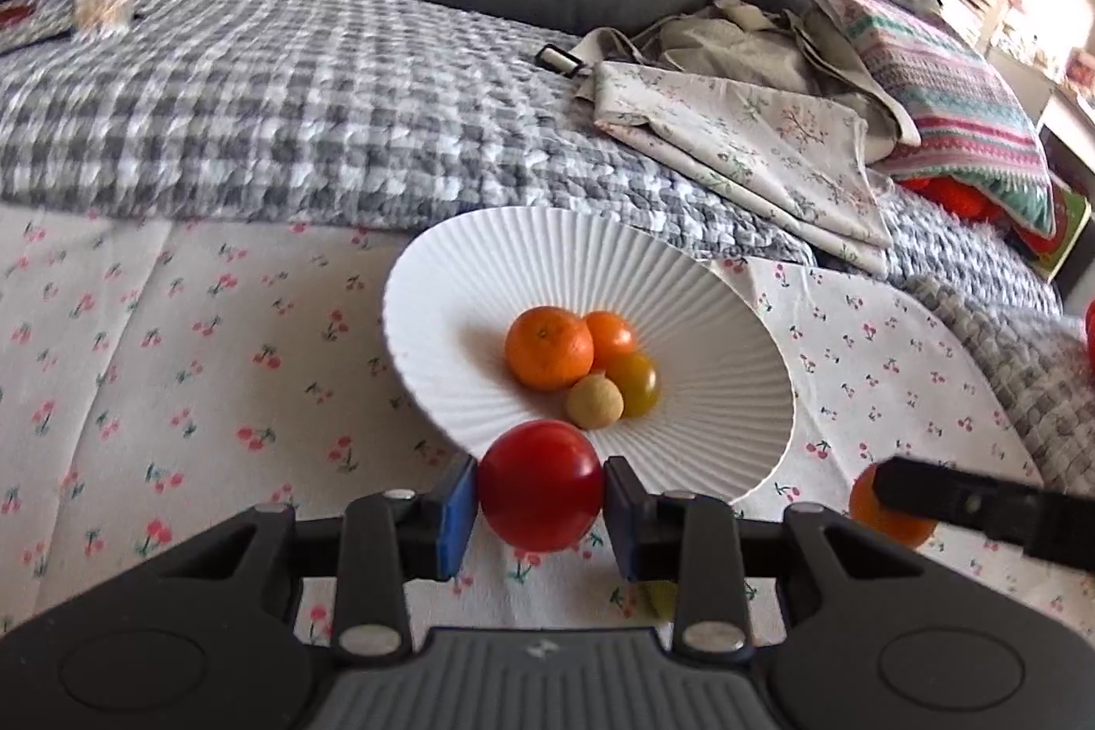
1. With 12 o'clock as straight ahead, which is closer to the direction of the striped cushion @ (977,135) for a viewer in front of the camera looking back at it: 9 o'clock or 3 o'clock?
9 o'clock
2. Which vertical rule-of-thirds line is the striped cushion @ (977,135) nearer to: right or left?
right
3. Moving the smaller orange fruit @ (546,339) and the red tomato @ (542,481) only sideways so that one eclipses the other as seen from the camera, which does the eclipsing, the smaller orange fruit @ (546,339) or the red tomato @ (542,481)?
the red tomato
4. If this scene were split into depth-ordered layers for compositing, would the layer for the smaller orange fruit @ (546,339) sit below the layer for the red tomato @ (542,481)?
yes
